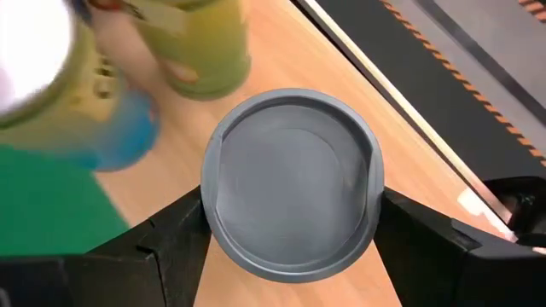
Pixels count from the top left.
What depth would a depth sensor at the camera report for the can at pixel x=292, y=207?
Approximately 9.4 centimetres.
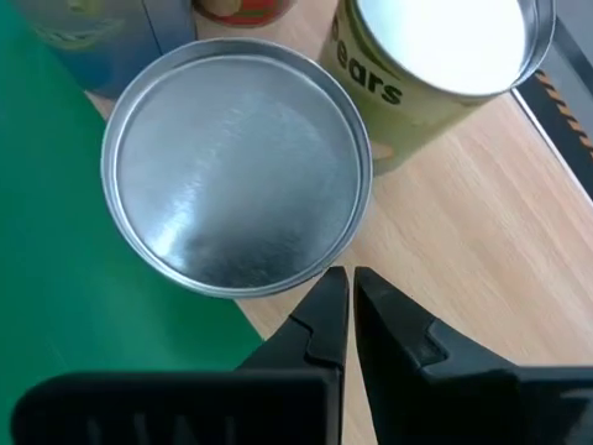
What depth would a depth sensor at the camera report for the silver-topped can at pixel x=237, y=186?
Approximately 11.4 centimetres.
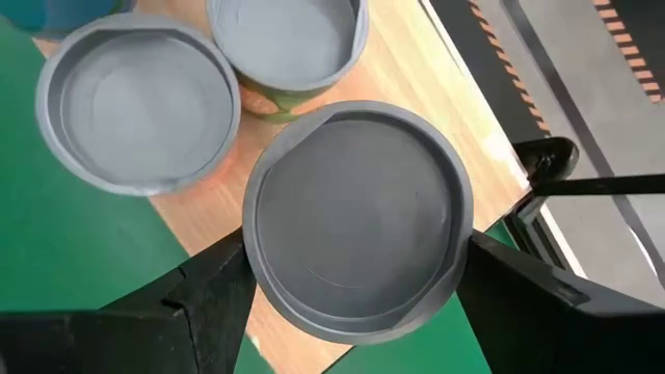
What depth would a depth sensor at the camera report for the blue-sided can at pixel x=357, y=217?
Approximately 9.6 centimetres.
